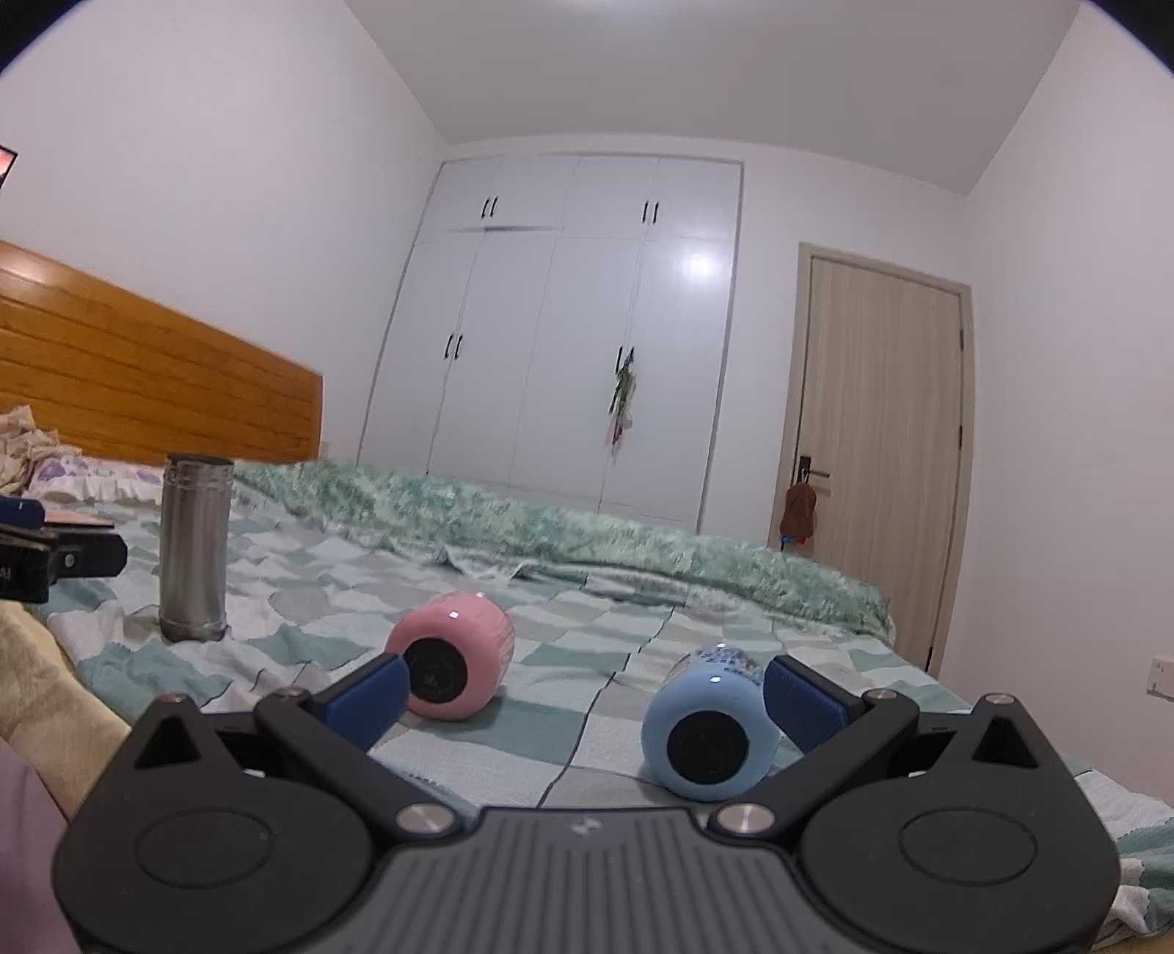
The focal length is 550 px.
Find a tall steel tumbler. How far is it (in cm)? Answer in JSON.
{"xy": [197, 485], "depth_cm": 33.0}
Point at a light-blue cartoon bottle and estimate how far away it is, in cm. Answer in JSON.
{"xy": [706, 737], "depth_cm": 27.8}
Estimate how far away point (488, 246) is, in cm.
248.5
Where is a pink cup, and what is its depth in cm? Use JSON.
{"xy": [454, 643], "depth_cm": 33.4}
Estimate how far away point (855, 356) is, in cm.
214.3
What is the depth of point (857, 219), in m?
2.139
